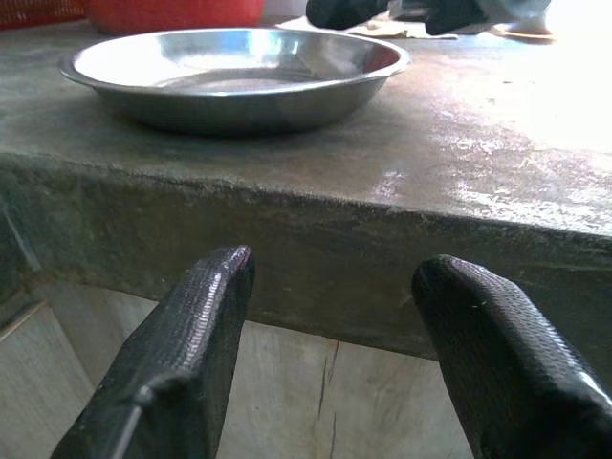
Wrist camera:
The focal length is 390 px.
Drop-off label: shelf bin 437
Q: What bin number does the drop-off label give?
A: The label gives bin number 437.
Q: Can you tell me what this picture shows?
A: A shallow metal dish sits on a worn grey countertop, with a red container behind it and two dark gripper fingers in the foreground.
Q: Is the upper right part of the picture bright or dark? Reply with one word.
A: Bright
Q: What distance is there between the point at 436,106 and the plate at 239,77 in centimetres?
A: 13.5
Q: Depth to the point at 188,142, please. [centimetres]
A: 18.0
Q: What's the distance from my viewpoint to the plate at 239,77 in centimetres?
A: 27.2
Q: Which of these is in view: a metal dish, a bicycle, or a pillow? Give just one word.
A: Dish
